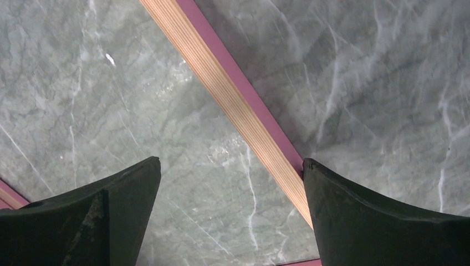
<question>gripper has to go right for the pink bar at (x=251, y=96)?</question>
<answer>Yes.</answer>
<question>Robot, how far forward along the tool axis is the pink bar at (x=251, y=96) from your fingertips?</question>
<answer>Approx. 0.9 in.</answer>
